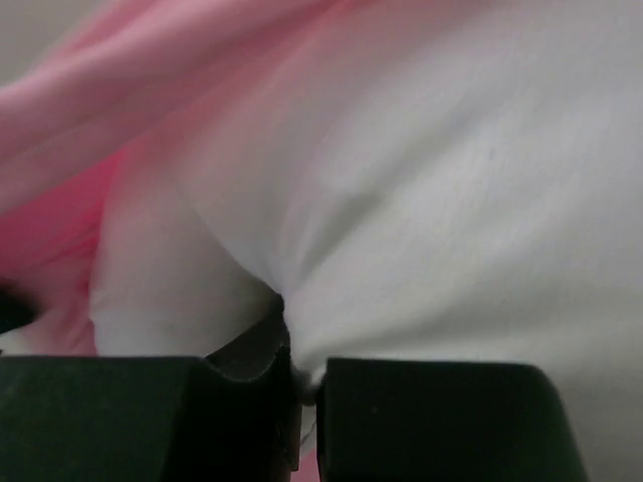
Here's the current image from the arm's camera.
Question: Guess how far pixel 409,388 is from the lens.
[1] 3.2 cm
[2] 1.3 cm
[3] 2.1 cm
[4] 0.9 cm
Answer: 1

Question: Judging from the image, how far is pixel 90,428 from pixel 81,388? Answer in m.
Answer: 0.004 m.

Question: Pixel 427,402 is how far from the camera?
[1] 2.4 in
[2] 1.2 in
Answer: 2

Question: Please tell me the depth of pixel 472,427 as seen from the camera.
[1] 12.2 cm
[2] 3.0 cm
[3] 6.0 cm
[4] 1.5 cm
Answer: 2

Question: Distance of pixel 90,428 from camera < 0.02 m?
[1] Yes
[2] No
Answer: 2

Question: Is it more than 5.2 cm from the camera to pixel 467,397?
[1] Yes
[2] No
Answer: 2

